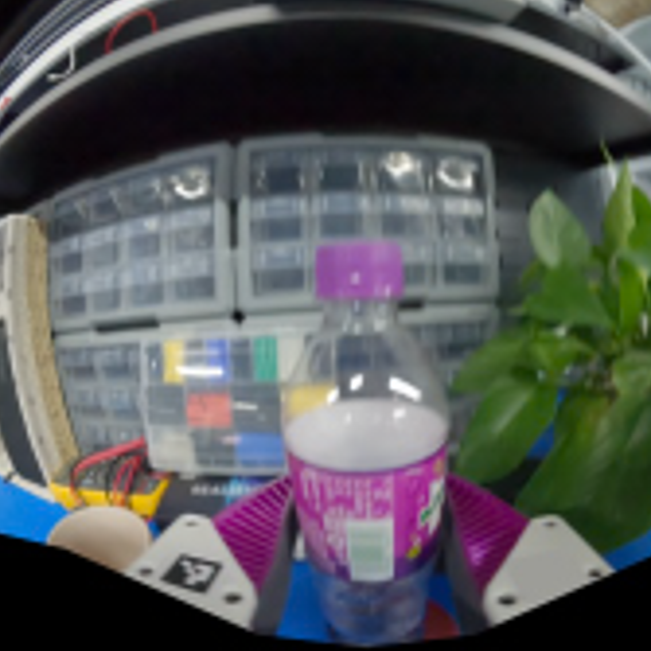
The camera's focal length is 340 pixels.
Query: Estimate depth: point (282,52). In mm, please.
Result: The depth is 223 mm.
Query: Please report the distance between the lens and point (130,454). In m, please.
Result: Looks like 0.324 m.
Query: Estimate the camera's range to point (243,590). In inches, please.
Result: Depth: 2.5 in.
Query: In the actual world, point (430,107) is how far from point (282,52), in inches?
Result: About 8.7 in.
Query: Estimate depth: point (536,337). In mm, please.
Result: I'd estimate 218 mm.
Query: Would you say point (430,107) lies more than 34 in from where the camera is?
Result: nope
